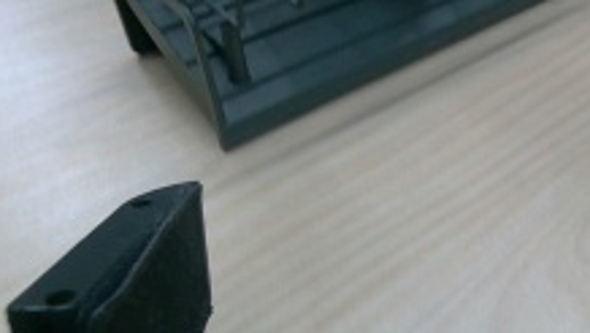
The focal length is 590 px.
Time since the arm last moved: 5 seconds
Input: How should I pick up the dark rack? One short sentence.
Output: Grip it firmly by its edge or frame and keep it level as you lift.
Input: Give the depth of the point at <542, 82> relative to the camera. I need it in inches.
Output: Roughly 10.5 in from the viewpoint.
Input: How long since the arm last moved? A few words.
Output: 5 seconds
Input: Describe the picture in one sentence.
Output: A dark rack with wire parts and a ridged tray sits on a light wood-grain surface, with a black gripper finger at the lower left.
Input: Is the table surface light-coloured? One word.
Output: Yes
Input: Of the two, the point at <523, 296> and the point at <96, 247>, which is closest to the camera?
Output: The point at <96, 247> is closest.
